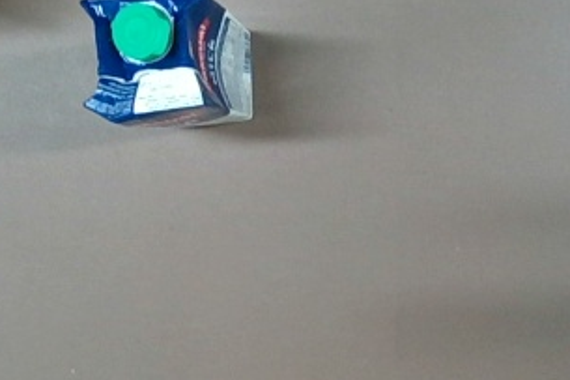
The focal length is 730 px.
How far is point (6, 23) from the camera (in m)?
0.593
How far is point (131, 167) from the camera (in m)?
0.608
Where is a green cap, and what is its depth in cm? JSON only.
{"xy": [142, 27], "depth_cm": 39.1}
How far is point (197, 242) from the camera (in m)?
0.616
